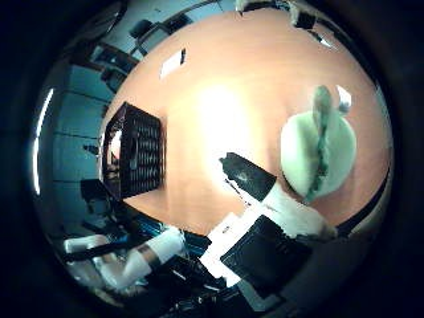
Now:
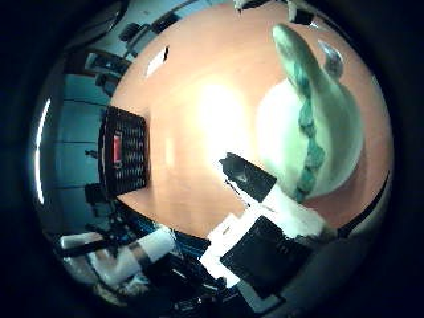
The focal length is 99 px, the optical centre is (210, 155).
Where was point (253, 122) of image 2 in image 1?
[272, 136]
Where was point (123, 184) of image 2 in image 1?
[137, 185]
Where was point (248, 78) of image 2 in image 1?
[269, 97]
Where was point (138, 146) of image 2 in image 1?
[153, 147]
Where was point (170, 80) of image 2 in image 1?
[189, 85]
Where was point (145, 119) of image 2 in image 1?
[160, 121]
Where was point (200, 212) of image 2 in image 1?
[218, 213]
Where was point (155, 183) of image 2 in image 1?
[169, 185]
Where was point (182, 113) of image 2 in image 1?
[204, 120]
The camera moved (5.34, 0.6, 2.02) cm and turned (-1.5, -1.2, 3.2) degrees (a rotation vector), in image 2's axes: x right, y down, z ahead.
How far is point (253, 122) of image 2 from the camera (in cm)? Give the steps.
Same point in image 1: (272, 136)
Lens distortion: too large to triangulate
Estimated depth ≈ 15.4 cm
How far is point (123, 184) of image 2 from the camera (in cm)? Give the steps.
Same point in image 1: (137, 185)
Lens distortion: too large to triangulate
Estimated depth ≈ 22.3 cm
